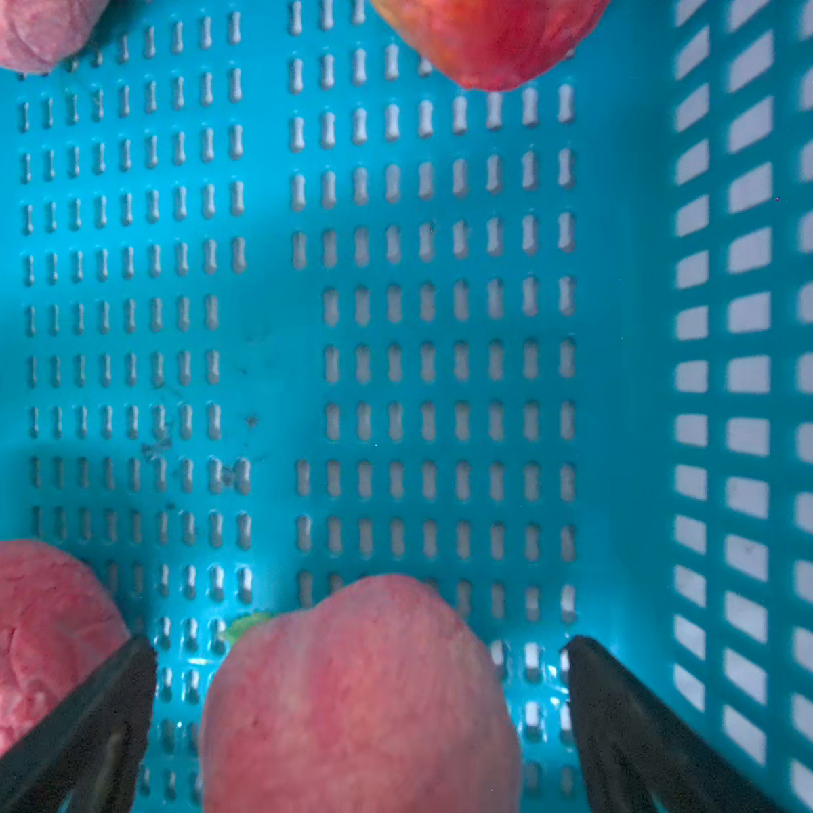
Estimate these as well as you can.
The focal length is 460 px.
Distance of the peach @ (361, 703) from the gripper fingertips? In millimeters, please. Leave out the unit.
13
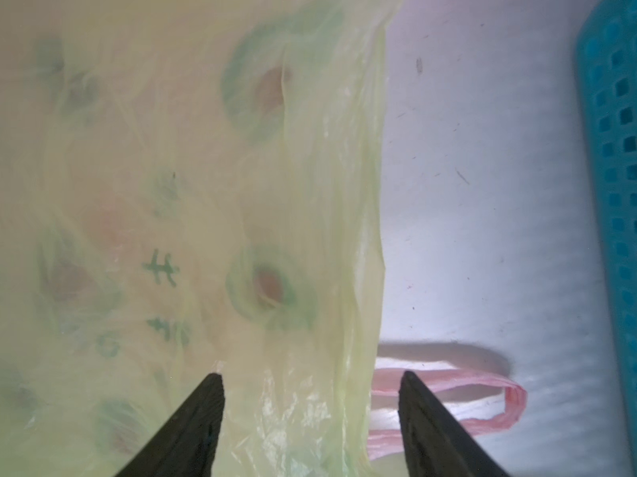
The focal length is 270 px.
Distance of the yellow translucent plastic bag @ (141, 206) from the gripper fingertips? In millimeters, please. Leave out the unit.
129
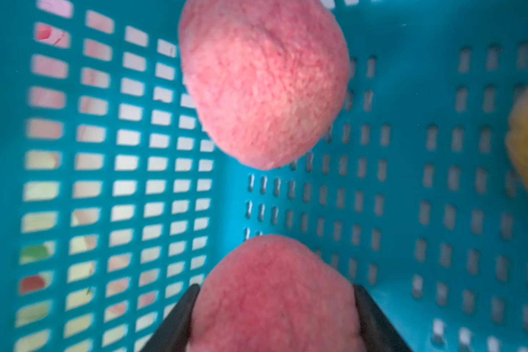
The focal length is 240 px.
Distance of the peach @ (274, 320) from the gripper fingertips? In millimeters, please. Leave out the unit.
28
